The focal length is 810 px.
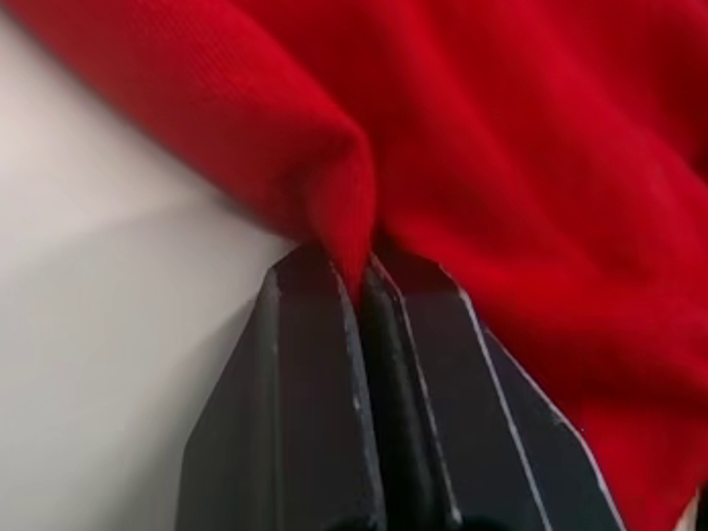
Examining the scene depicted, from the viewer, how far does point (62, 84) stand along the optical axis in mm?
81

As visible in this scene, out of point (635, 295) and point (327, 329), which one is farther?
point (635, 295)

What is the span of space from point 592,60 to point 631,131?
1.9 centimetres

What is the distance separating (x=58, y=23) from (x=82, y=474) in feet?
0.152

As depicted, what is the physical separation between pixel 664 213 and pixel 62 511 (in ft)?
0.272

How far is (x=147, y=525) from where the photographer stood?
8.2 cm

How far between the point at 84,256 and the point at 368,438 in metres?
0.036

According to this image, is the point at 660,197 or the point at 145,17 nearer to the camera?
the point at 145,17

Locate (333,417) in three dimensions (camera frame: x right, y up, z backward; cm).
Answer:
(-0.2, -1.2, -6.3)

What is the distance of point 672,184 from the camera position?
12.0 centimetres

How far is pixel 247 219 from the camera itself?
9.0 centimetres

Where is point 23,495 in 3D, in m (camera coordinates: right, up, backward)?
(-0.031, -0.022, -0.075)

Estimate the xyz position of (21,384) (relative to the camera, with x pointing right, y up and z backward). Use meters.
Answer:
(-0.033, -0.012, -0.079)

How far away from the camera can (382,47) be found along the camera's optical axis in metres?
0.095

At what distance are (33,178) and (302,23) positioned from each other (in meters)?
0.036

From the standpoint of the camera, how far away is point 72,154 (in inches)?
3.20

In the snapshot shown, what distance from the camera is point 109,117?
0.084 m

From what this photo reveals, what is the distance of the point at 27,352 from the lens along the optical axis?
80 millimetres

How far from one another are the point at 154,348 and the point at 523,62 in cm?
6.0

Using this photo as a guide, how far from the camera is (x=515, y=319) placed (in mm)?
97
